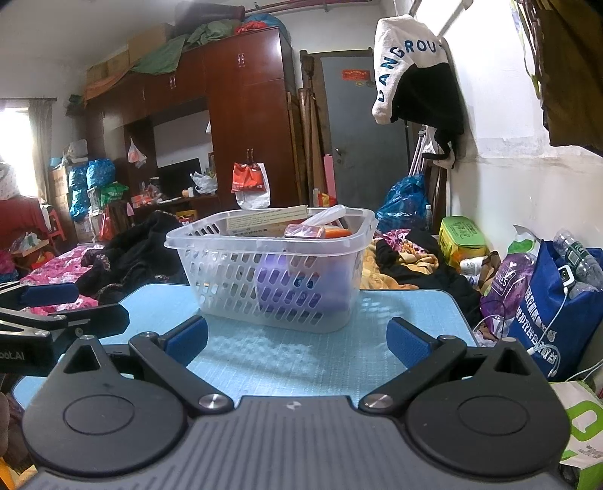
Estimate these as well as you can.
Q1. Depth estimate for the spot at pixel column 126, row 82, please. Report lengths in meters. Use a full sentence.
A1. The spot at pixel column 126, row 82 is at a depth of 2.31 meters.

Q2. Depth to the spot at pixel column 334, row 190, please. Report lengths in meters. Use a full sentence.
A2. From where the picture was taken, the spot at pixel column 334, row 190 is about 2.68 meters away.

Q3. Which sits closer to the camera, the spot at pixel column 307, row 175 or the spot at pixel column 528, row 241, in this frame? Use a full sentence.
A3. Comparing the spot at pixel column 307, row 175 and the spot at pixel column 528, row 241, the smaller distance from the camera belongs to the spot at pixel column 528, row 241.

